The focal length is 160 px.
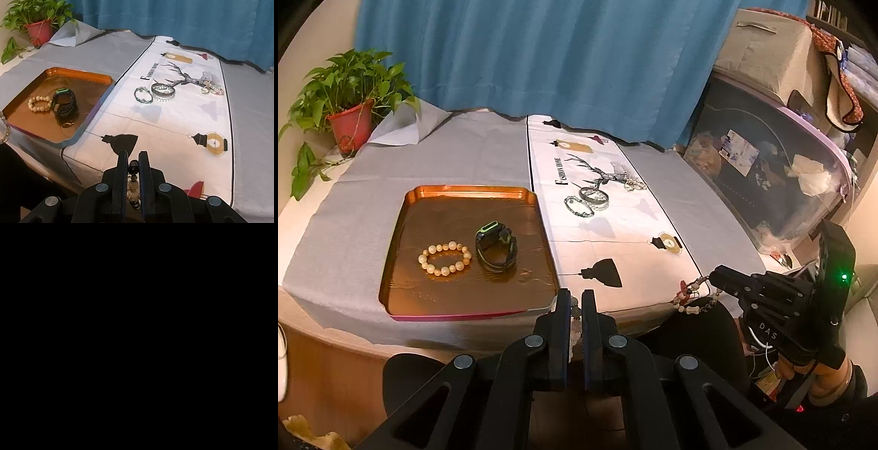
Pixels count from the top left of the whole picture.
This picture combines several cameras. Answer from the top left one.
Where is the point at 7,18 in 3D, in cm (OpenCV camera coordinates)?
(-63.1, -45.9, 51.5)

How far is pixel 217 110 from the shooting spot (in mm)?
389

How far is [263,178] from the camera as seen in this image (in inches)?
9.43

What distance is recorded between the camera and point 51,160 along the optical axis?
0.33 meters

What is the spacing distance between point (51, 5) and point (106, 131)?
645mm

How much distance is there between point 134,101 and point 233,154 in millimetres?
260

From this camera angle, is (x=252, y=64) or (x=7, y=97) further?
(x=252, y=64)

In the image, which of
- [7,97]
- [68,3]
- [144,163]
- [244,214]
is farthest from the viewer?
[68,3]

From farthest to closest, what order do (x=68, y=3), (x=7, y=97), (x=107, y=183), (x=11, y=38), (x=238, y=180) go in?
(x=68, y=3) > (x=11, y=38) > (x=7, y=97) > (x=238, y=180) > (x=107, y=183)

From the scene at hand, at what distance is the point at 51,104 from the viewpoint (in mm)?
360

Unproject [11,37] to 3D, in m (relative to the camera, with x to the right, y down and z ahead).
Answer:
(-0.650, -0.384, 0.596)

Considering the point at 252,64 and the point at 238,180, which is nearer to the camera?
the point at 238,180

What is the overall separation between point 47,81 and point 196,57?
0.58 m

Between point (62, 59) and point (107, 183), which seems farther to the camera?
point (62, 59)

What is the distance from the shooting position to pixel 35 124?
32.6 centimetres

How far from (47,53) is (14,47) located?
0.766 feet

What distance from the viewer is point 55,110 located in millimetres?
341

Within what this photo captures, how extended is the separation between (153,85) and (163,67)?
0.12 meters

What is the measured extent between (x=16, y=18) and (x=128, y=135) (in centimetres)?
67.7

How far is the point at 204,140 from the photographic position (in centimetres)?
31.5

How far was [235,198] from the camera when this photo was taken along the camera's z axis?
21.9 centimetres

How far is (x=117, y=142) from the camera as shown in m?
0.30

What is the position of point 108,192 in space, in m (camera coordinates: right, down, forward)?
(-0.014, 0.040, 0.074)
